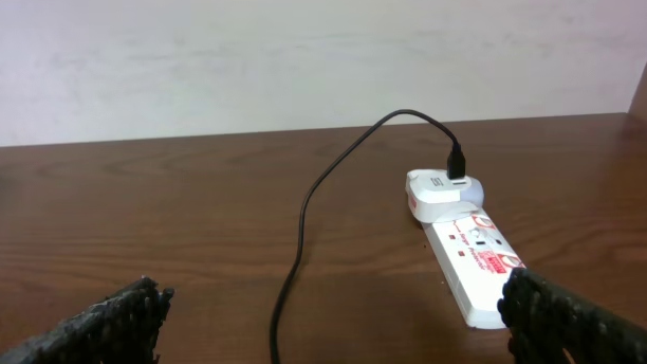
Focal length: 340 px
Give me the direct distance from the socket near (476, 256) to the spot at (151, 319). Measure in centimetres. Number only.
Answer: 27.1
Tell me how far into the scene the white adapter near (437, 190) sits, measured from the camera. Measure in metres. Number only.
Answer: 0.332
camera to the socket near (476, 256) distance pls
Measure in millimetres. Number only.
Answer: 294
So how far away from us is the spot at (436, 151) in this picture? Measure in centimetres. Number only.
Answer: 52.0
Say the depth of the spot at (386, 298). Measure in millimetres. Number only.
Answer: 293
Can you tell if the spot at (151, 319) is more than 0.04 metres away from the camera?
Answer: yes
